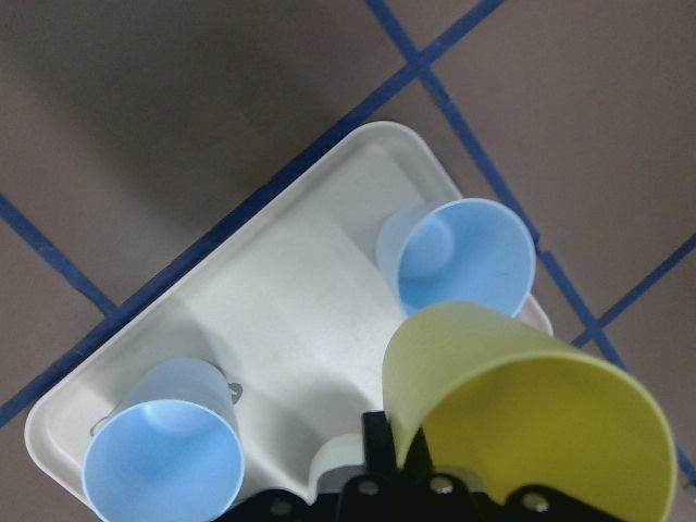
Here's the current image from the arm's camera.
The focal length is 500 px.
Between the surface at (670, 63) and the surface at (19, 394), what's closest to the camera?
Answer: the surface at (19, 394)
Give me the depth of the surface at (173, 134).
Answer: 11.7 in
At what distance from the camera does the surface at (633, 287) appear?
Answer: 15.2 in
Find the distance between the surface at (178, 147) and the camera.
Answer: 11.7 in
